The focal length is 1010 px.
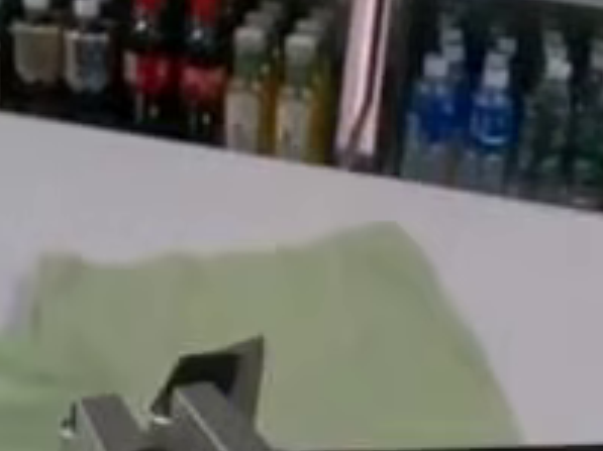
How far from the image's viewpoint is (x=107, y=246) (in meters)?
0.451

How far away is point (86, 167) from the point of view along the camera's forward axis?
0.512 meters

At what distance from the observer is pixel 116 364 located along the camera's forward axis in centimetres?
38.3

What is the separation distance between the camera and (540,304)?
0.432 meters

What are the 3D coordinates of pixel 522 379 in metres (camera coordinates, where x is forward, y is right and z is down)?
(0.386, 0.087, 0.060)

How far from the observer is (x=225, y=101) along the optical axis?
1427mm

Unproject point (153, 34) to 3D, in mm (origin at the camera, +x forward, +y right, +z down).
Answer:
(1408, -193, -258)

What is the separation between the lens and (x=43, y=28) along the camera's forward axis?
1433mm

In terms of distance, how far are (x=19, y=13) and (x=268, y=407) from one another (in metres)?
1.240

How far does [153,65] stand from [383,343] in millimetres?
1082

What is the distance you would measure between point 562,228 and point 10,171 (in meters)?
0.267

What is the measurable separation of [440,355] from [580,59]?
1.139m

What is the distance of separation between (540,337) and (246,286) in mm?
124

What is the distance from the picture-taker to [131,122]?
1464 millimetres

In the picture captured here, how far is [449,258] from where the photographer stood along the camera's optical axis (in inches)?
18.12

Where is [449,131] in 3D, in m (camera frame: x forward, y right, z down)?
(1.374, 0.207, -0.130)

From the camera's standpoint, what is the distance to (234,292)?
0.423 m
